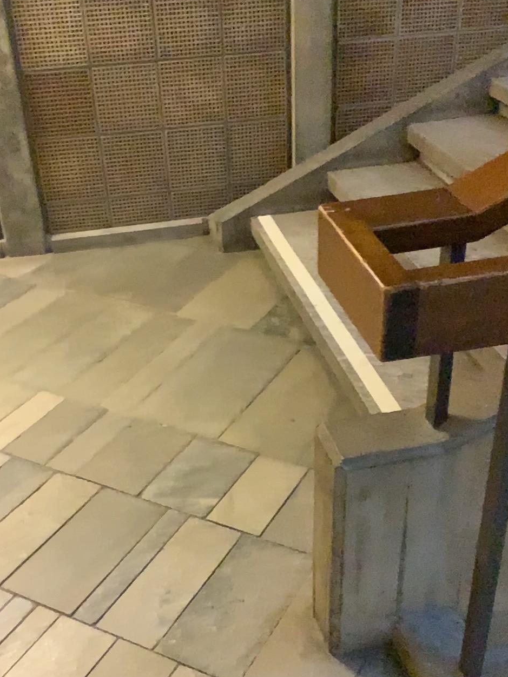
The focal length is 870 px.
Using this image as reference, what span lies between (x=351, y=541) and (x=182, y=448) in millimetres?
888

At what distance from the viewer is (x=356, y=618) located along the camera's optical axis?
1.69 metres

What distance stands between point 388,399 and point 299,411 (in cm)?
40

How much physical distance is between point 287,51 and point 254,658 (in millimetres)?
2474

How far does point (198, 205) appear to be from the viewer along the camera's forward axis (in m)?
3.67

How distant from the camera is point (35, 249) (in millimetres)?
3565

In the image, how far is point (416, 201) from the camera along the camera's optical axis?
1384 millimetres

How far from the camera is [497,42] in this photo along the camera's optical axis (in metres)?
3.60

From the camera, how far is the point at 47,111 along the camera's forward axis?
3359 millimetres

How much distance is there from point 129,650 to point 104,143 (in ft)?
7.31

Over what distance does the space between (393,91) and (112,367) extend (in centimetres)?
171

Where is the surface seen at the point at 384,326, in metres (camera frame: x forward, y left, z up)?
(1.17, -0.18, 0.02)

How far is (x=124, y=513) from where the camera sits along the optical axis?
7.09ft

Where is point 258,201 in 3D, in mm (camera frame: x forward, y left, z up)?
(3605, -20, 564)

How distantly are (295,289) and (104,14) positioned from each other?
1.25 metres

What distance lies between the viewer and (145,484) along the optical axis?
226 centimetres

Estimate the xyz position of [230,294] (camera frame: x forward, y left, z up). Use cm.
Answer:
(323, 9, 16)

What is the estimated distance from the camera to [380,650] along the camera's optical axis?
173 centimetres
